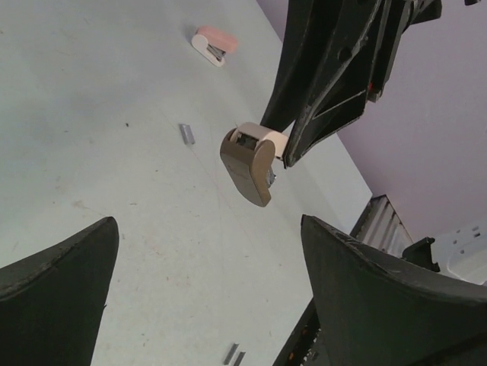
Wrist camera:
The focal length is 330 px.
Determine the axial distance between the fingertips and the pink stapler at column 214, row 42. Answer: 407 millimetres
How far should you strafe to line up with the pink stapler at column 214, row 42? Answer: right 6 millimetres
